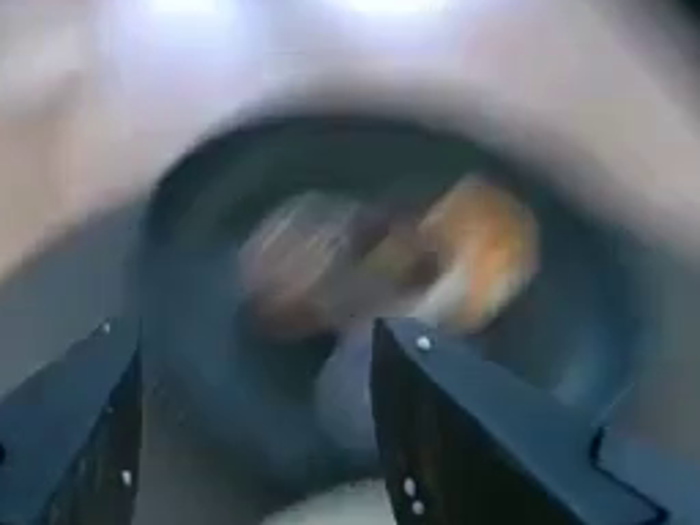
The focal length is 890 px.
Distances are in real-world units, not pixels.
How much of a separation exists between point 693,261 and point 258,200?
181mm

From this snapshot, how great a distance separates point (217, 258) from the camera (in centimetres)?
35.2

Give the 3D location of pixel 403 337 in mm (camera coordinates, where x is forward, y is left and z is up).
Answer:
(102, -5, -8)

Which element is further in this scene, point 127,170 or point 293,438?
point 127,170

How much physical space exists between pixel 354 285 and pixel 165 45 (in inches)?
8.27

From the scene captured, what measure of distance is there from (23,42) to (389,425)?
1.414 feet

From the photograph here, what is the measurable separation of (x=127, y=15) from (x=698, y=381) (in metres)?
0.34

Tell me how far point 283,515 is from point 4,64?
0.29 metres

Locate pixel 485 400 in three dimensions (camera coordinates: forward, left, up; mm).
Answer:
(86, -12, -13)

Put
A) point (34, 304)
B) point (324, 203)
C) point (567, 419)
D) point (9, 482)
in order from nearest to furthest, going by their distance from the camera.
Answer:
point (9, 482)
point (567, 419)
point (34, 304)
point (324, 203)

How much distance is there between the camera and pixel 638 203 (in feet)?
1.39

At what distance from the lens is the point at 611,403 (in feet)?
1.02

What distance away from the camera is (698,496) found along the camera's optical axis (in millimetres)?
71

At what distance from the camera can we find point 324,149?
0.40m

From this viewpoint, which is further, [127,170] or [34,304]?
[127,170]

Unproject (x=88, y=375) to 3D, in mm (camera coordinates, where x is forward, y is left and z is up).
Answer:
(83, 25, -11)

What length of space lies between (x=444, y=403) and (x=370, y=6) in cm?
45.7

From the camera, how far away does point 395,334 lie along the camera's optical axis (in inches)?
4.11

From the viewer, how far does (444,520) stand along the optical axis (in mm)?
90

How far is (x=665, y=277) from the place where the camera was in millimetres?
390

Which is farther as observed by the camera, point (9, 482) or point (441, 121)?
point (441, 121)

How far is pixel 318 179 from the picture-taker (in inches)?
15.36

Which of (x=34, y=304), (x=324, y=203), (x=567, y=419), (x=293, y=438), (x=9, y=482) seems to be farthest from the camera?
(x=324, y=203)
